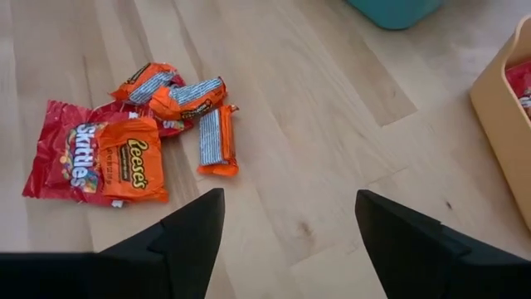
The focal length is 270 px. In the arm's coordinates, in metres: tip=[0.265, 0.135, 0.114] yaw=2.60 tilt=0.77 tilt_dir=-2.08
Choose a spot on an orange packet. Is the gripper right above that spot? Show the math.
Orange packet: at (216, 139)
Going straight down, the gripper lands at: (286, 232)
Offset right in the image ≈ -0.059 m
Offset up in the image ≈ 0.077 m
Image right, in the arm's axes = (cos(yaw), sin(yaw)) = (cos(2.60), sin(2.60)) = (-0.857, 0.516)
Image up, in the arm's axes = (-sin(yaw), cos(yaw)) = (-0.516, -0.857)
Move = offset right × image right + offset up × image up = -0.059 × (-0.857, 0.516) + 0.077 × (-0.516, -0.857) = (0.011, -0.096) m
Goal = tip + move = (0.265, 0.135) + (0.011, -0.096) = (0.276, 0.039) m
Distance to move = √(0.011² + (-0.096)²) = 0.097 m
Lined up (within 0.02 m)? 0.097 ≥ 0.02, so no
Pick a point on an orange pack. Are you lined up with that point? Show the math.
Orange pack: at (129, 156)
Going straight down, the gripper lands at: (286, 232)
Offset right in the image ≈ -0.132 m
Offset up in the image ≈ 0.060 m
Image right, in the arm's axes = (cos(yaw), sin(yaw)) = (cos(2.60), sin(2.60)) = (-0.857, 0.516)
Image up, in the arm's axes = (-sin(yaw), cos(yaw)) = (-0.516, -0.857)
Move = offset right × image right + offset up × image up = -0.132 × (-0.857, 0.516) + 0.060 × (-0.516, -0.857) = (0.082, -0.120) m
Goal = tip + move = (0.265, 0.135) + (0.082, -0.120) = (0.347, 0.015) m
Distance to move = √(0.082² + (-0.120)²) = 0.145 m
Lined up (within 0.02 m)? 0.145 ≥ 0.02, so no
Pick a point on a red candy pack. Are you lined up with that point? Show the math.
Red candy pack: at (65, 175)
Going straight down, the gripper lands at: (286, 232)
Offset right in the image ≈ -0.179 m
Offset up in the image ≈ 0.042 m
Image right, in the arm's axes = (cos(yaw), sin(yaw)) = (cos(2.60), sin(2.60)) = (-0.857, 0.516)
Image up, in the arm's axes = (-sin(yaw), cos(yaw)) = (-0.516, -0.857)
Move = offset right × image right + offset up × image up = -0.179 × (-0.857, 0.516) + 0.042 × (-0.516, -0.857) = (0.132, -0.128) m
Goal = tip + move = (0.265, 0.135) + (0.132, -0.128) = (0.397, 0.007) m
Distance to move = √(0.132² + (-0.128)²) = 0.184 m
Lined up (within 0.02 m)? 0.184 ≥ 0.02, so no
